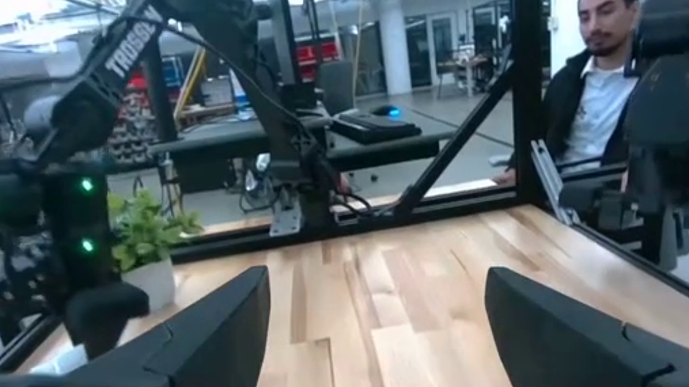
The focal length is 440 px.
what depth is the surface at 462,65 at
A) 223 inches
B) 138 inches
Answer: B
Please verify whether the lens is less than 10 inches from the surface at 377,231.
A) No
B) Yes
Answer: A
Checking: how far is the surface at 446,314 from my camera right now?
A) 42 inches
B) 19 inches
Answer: B
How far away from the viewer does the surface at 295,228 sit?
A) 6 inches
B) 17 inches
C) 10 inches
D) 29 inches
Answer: D
